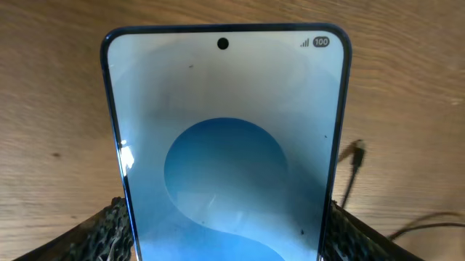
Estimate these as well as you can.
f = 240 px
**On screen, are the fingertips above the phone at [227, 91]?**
No.

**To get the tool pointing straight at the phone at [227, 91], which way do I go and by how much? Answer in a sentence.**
Move 0.0in to the left and 2.0in up to align with the phone.

